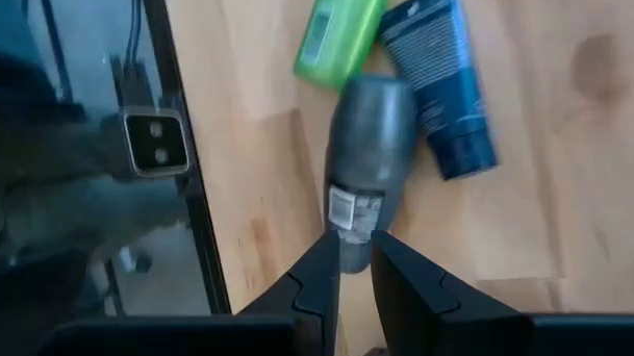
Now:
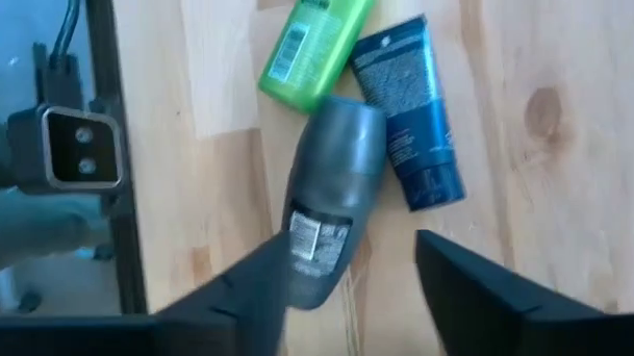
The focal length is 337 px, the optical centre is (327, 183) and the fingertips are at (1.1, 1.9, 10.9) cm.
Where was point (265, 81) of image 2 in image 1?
[299, 66]
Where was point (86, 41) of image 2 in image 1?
[149, 42]
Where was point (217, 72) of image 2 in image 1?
[257, 59]
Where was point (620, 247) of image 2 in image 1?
out of view
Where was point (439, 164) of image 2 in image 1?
[470, 133]
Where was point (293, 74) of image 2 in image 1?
[322, 57]
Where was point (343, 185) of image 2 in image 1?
[374, 161]
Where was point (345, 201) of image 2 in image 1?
[376, 175]
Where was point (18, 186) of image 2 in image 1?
[112, 176]
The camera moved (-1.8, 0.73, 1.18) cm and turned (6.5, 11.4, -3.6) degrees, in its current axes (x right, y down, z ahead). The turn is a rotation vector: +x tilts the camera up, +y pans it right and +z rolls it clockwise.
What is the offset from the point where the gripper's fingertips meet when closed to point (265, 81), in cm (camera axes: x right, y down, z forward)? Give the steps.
Match in image 1: (299, 66)
Lens distortion: small
Corrected for the turn = (299, 66) rotated by (-6.5, -11.4, 3.6) degrees = (238, 101)
Disparity in x = 238 − 265 = -27 px
Pixels from centre = 238 − 327 = -89 px
Depth = (focal length × move right − pixels from centre × move ahead) / disparity = (337 × (-1.8) − (-89) × 1.18) / (-27) = (-606.6 − (-105.02)) / (-27) = -501.58 / (-27) = 18.6 cm
Right of the camera = (x − centre x) × depth / focal length = (265 − 327) × 18.6 / 337 = -3.4 cm
Down from the camera = (y − centre y) × depth / focal length = (81 − 183) × 18.6 / 337 = -5.6 cm
From the fingertips = (right, down, depth) − fingertips = (-3.4, -5.6, 18.6) − (1.1, 1.9, 10.9) = (-4.5, -7.5, 7.7) cm
Between the fingers? no
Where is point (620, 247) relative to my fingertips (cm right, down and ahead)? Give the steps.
Match in image 1: out of view, so can't triangulate
Depth ≈ 16.6 cm
Right of the camera ≈ 14.6 cm
Down from the camera ≈ 3.2 cm
From the fingertips = (right, down, depth) − fingertips = (14.6, 3.2, 16.6) − (1.1, 1.9, 10.9) = (13.5, 1.3, 5.7) cm
Between the fingers? no
